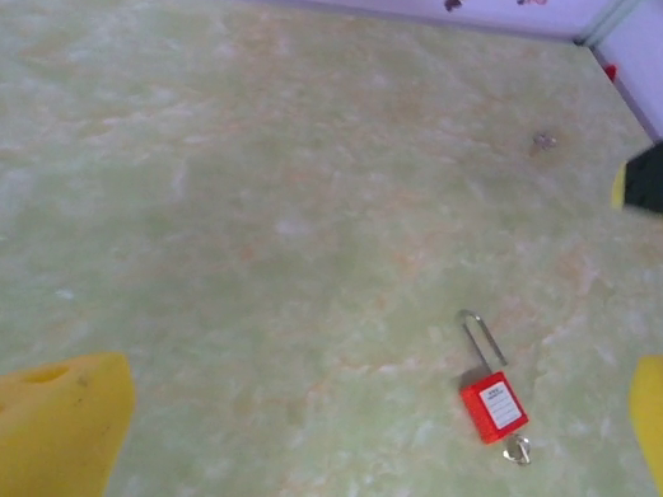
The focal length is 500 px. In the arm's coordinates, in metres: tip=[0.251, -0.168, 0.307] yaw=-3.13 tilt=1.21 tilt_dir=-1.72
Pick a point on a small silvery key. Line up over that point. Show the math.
Small silvery key: at (516, 451)
Where the gripper would land: below the picture
Gap right in the picture ≈ 0.246 m
Gap up in the picture ≈ 0.050 m
Picture right, in the arm's axes = (cos(yaw), sin(yaw)) = (cos(-3.13), sin(-3.13)) = (-1.000, -0.012)
Picture up, in the arm's axes = (-sin(yaw), cos(yaw)) = (0.012, -1.000)
Move = gap right · picture right + gap up · picture up = 0.246 · (-1.000, -0.012) + 0.050 · (0.012, -1.000) = (-0.245, -0.053) m
Goal = tip + move = (0.251, -0.168) + (-0.245, -0.053) = (0.006, -0.221) m
Length of the move = √((-0.245)² + (-0.053)²) = 0.251 m
Lined up already (within 0.02 m)? 0.251 ≥ 0.02, so no
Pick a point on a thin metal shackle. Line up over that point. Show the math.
Thin metal shackle: at (476, 334)
Where the gripper would land: below the picture
Gap right in the picture ≈ 0.218 m
Gap up in the picture ≈ 0.146 m
Picture right, in the arm's axes = (cos(yaw), sin(yaw)) = (cos(-3.13), sin(-3.13)) = (-1.000, -0.012)
Picture up, in the arm's axes = (-sin(yaw), cos(yaw)) = (0.012, -1.000)
Move = gap right · picture right + gap up · picture up = 0.218 · (-1.000, -0.012) + 0.146 · (0.012, -1.000) = (-0.216, -0.149) m
Goal = tip + move = (0.251, -0.168) + (-0.216, -0.149) = (0.035, -0.317) m
Length of the move = √((-0.216)² + (-0.149)²) = 0.262 m
Lined up already (within 0.02 m)? 0.262 ≥ 0.02, so no
